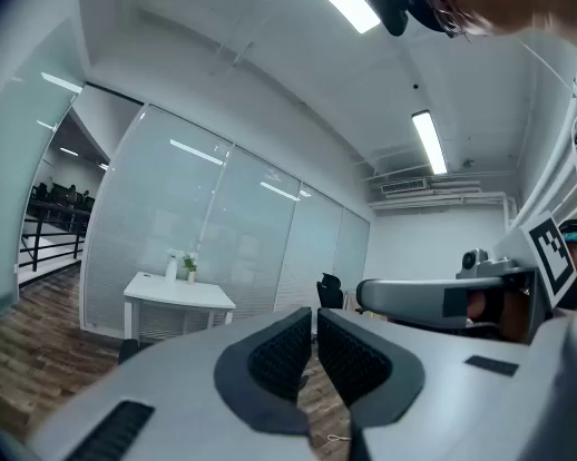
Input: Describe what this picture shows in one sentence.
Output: A wide-angle view past a gripper's dark textured fingers shows a room with frosted glass walls, a wood-look floor, a small white table with a plant and a white bottle on it, and part of a person and another device at the right.
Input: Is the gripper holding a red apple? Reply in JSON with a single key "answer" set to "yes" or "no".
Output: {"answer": "no"}
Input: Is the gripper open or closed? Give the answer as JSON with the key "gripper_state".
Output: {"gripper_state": "closed"}
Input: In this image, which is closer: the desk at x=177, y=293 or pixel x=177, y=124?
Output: The desk at x=177, y=293.
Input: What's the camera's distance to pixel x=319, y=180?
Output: 2.60 m.
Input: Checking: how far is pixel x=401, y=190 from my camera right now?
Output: 2.71 m.
